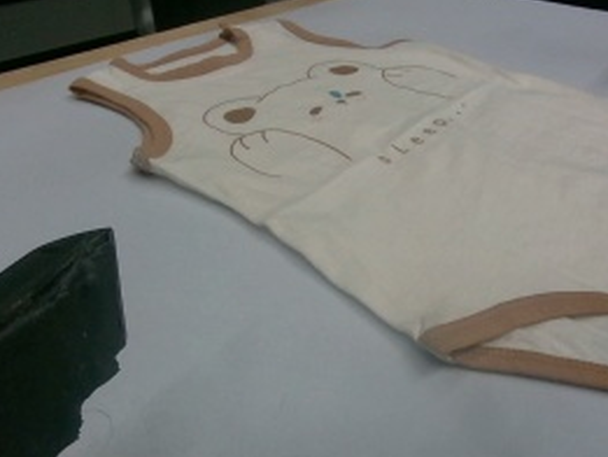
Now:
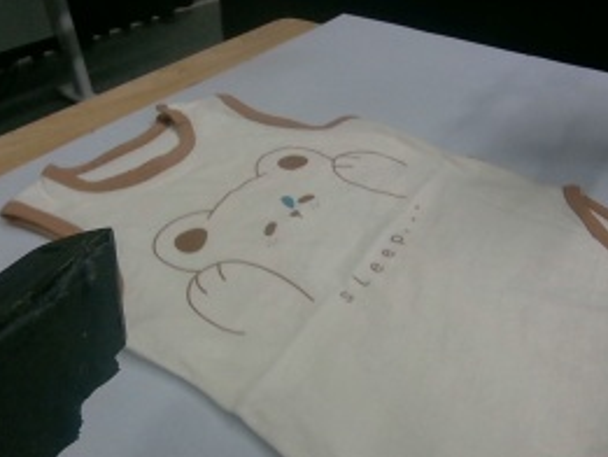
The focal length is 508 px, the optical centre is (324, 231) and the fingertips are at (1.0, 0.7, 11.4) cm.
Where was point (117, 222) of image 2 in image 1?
[173, 100]
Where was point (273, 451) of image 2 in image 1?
[296, 253]
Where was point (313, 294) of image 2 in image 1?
[351, 155]
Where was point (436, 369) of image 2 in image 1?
[469, 212]
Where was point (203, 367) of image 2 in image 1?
[238, 192]
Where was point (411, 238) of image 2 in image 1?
[454, 124]
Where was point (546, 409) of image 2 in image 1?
[581, 248]
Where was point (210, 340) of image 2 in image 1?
[248, 177]
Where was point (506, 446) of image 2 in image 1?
[535, 271]
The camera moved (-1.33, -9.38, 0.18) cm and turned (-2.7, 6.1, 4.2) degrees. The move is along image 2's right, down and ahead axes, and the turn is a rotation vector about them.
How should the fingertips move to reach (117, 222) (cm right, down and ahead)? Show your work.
Match in image 1: (173, 100)
Lens distortion: small
With the camera's turn undone = (173, 100) rotated by (2.7, -6.1, -4.2) degrees = (99, 82)
Parallax in y = 82 - 222 = -140 px
Pixels from centre = 82 - 231 = -149 px
Depth = (focal length * move down - pixels from centre * move ahead) / parallax = (508 * (-9.38) - (-149) * 0.18) / (-140) = (-4765.04 - (-26.82)) / (-140) = -4738.22 / (-140) = 33.8 cm
Right of the camera = (x - centre x) * depth / focal length = (117 - 324) * 33.8 / 508 = -13.8 cm
Down from the camera = (y - centre y) * depth / focal length = (222 - 231) * 33.8 / 508 = -0.6 cm
Offset = (right, down, depth) - fingertips = (-13.8, -0.6, 33.8) - (1.0, 0.7, 11.4) = (-14.8, -1.3, 22.4) cm
Would closing now pinch that exact spot? no
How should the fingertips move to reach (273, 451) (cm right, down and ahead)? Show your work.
Match in image 1: (296, 253)
Lens distortion: small
With the camera's turn undone = (296, 253) rotated by (2.7, -6.1, -4.2) degrees = (242, 233)
Parallax in y = 233 - 451 = -218 px
Pixels from centre = 233 - 231 = 2 px
Depth = (focal length * move down - pixels from centre * move ahead) / parallax = (508 * (-9.38) - 2 * 0.18) / (-218) = (-4765.04 - 0.36) / (-218) = -4765.4 / (-218) = 21.9 cm
Right of the camera = (x - centre x) * depth / focal length = (273 - 324) * 21.9 / 508 = -2.2 cm
Down from the camera = (y - centre y) * depth / focal length = (451 - 231) * 21.9 / 508 = 9.5 cm
Offset = (right, down, depth) - fingertips = (-2.2, 9.5, 21.9) - (1.0, 0.7, 11.4) = (-3.2, 8.8, 10.5) cm
Would closing now pinch that exact spot? no
